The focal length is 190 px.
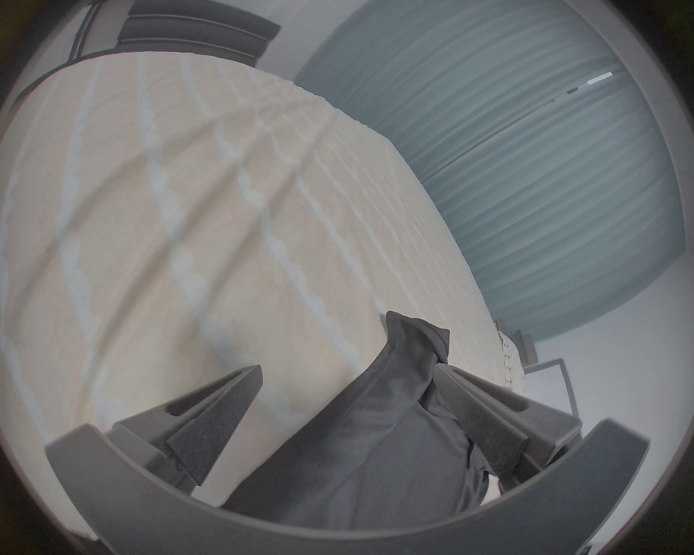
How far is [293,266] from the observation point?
15.2 centimetres

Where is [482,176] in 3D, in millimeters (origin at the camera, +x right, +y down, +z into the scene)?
(930, -685, 1007)

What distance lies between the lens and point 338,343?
0.15 m

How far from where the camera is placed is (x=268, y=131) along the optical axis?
0.635 feet

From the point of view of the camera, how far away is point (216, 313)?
0.318 feet

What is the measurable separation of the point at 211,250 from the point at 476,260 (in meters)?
1.58

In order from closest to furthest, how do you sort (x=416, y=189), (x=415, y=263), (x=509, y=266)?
(x=415, y=263)
(x=416, y=189)
(x=509, y=266)

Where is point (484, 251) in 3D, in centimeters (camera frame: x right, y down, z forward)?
(103.0, -19.4, 119.7)

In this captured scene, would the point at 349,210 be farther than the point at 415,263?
No

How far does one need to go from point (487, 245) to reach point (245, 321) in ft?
5.10

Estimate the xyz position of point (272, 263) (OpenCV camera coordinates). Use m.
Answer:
(-0.056, -0.011, 0.138)

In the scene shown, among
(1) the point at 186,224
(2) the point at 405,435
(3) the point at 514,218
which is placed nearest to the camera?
(1) the point at 186,224

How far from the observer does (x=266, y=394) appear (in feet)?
0.32

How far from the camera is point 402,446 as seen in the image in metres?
0.14

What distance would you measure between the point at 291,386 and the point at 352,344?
0.07 m

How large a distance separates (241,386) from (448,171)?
1.52 m

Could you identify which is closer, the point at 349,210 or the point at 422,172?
the point at 349,210

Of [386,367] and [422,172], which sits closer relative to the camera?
[386,367]

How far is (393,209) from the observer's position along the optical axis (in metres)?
0.39

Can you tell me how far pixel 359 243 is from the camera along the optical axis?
0.774 ft

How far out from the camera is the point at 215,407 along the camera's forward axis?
0.05 metres

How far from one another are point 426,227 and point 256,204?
0.54m

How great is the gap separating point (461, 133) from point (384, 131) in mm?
561
